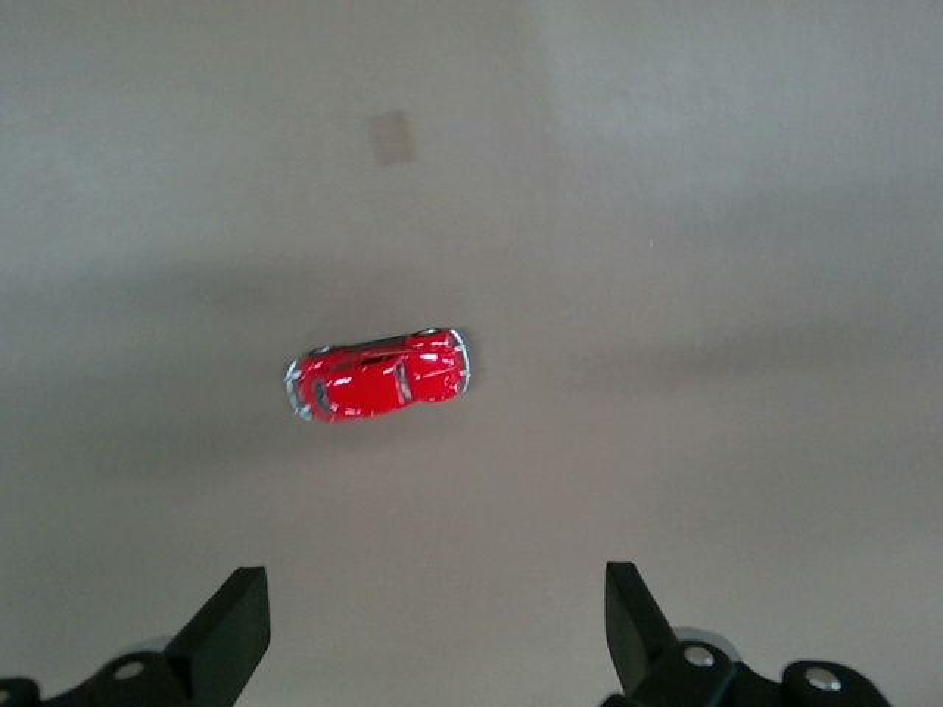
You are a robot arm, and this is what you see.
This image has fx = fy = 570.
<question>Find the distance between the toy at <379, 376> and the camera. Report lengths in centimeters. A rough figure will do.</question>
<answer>Roughly 36cm.</answer>
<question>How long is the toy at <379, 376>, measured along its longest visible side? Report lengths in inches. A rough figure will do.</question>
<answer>Roughly 5in.</answer>
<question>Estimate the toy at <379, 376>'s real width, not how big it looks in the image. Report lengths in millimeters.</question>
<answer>Roughly 48mm.</answer>
